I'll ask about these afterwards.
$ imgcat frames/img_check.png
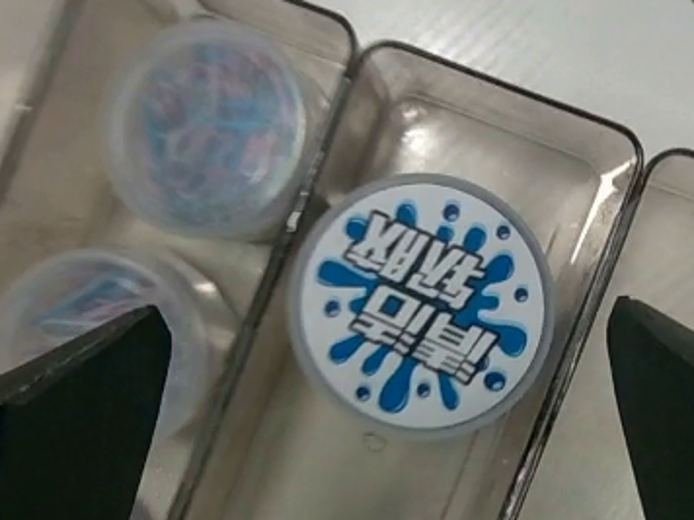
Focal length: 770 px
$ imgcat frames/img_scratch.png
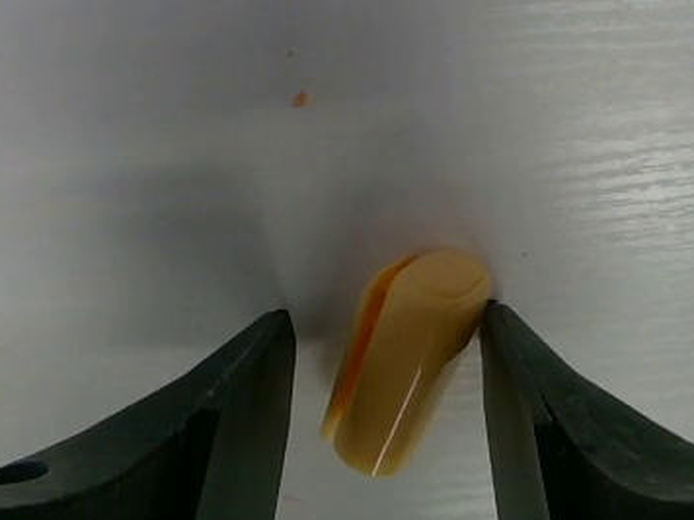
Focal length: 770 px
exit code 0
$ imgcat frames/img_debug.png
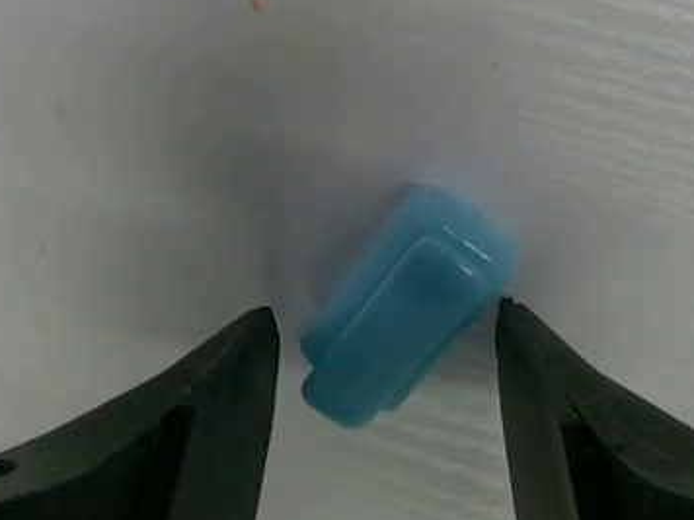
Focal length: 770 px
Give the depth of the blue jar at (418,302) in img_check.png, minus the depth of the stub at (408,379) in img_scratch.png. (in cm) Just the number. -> 4.1
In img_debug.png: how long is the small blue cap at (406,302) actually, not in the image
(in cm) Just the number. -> 5.0
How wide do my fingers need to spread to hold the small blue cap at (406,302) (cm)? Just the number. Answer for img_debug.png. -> 2.4
